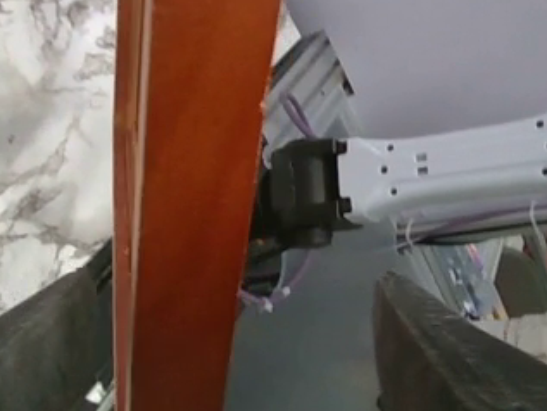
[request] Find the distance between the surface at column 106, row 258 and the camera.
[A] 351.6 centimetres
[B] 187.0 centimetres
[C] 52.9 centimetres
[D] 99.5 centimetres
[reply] C
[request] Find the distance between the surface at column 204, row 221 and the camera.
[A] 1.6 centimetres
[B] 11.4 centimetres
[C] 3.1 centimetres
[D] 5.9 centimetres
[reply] B
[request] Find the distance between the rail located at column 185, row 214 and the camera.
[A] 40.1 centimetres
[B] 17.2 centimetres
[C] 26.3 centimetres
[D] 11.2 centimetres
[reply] D
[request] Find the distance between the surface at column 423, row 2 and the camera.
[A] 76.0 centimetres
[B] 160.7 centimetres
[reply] A
